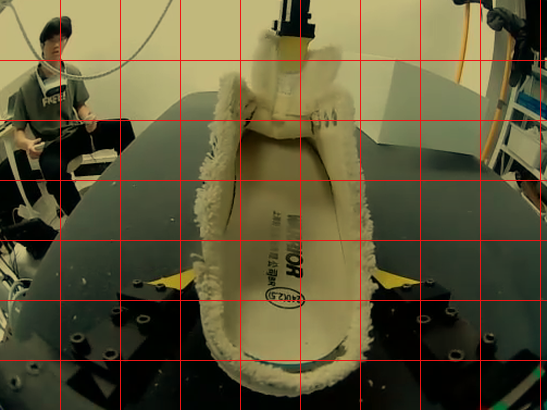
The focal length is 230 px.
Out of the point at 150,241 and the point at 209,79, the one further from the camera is the point at 209,79.
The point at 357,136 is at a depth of fourteen inches.
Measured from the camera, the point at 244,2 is thirty-six inches away.
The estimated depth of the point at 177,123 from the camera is fourteen inches.
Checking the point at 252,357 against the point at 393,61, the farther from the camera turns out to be the point at 393,61.
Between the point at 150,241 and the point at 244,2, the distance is fifty-five inches.
